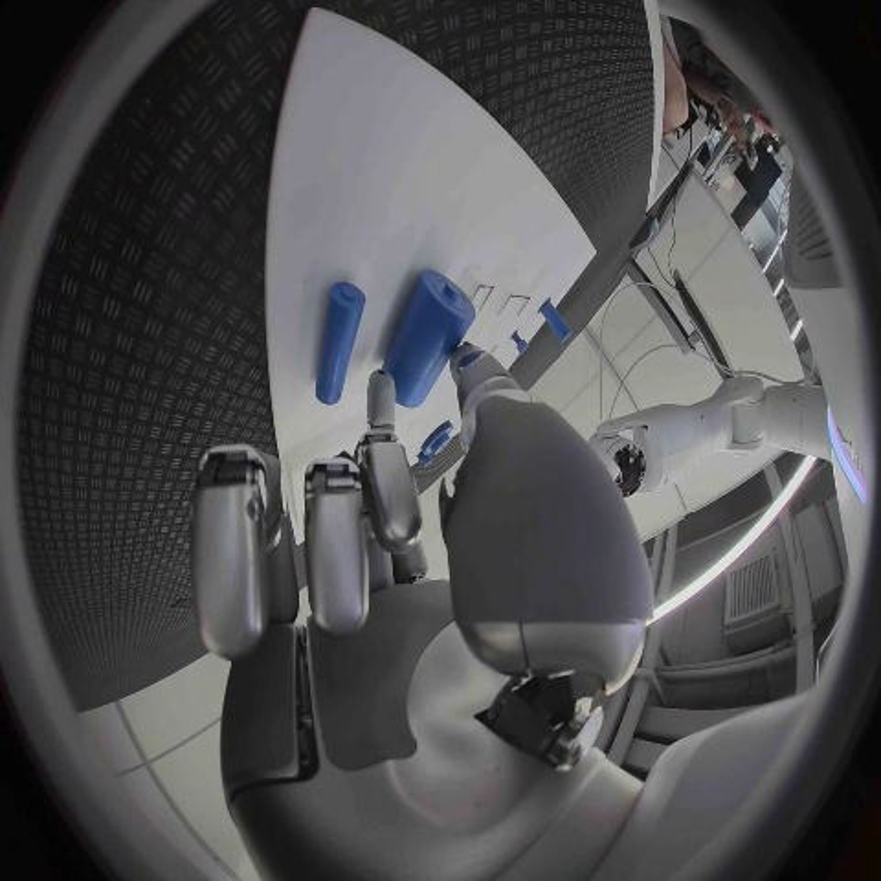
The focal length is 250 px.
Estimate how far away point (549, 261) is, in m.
0.20
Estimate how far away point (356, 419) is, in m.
0.18
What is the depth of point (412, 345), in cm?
11.8
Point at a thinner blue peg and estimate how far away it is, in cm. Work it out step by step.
Position in the image: (338, 338)
Edges: (327, 405), (349, 284)
Size in the image = √((349 - 327)² + (405 - 284)²) = 123 px
True size ≈ 4.7 cm
Distance from the camera = focal length · true size / size in the image = 250 · 4.7 / 123 = 9.6 cm
